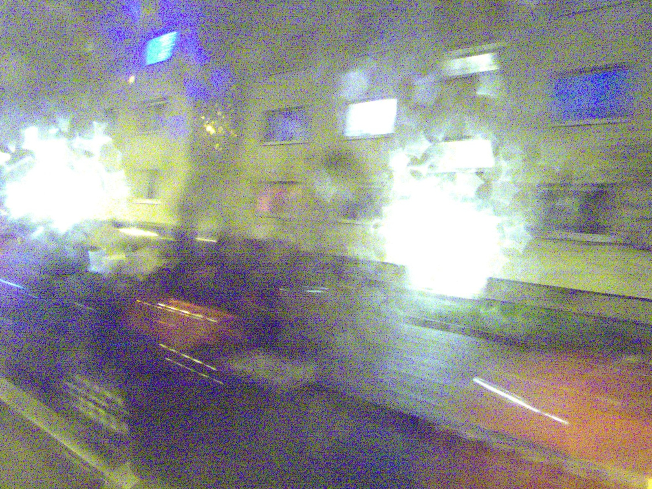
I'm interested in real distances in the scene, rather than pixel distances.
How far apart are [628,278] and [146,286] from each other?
10330mm

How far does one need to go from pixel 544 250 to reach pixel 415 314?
14.2 feet

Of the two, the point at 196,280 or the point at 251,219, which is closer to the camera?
the point at 196,280

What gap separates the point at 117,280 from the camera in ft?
9.19

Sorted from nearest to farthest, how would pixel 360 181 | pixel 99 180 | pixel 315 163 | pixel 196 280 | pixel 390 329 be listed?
pixel 196 280
pixel 390 329
pixel 360 181
pixel 315 163
pixel 99 180

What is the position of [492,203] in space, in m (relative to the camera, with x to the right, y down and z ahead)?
(4.60, -1.09, 10.91)

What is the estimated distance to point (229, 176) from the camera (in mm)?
16933

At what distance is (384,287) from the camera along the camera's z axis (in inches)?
490

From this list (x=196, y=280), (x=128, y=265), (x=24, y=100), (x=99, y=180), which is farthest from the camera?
(x=24, y=100)

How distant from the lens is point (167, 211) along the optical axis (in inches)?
628

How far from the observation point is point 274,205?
13.4 metres

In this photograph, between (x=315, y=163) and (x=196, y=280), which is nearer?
(x=196, y=280)

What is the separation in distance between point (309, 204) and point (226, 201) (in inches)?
162

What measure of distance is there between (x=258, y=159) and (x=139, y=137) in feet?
17.3

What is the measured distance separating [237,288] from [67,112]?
23.8 metres

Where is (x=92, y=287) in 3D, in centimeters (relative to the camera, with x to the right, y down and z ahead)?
(-162, 29, 288)

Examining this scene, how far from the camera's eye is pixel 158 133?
16579 mm

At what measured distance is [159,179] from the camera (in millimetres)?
16972

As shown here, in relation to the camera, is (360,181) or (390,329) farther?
(360,181)

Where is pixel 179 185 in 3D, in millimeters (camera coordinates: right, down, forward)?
(-5474, -2119, 15503)

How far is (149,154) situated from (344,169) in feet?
27.8

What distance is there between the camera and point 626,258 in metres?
8.97

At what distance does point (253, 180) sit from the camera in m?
16.8
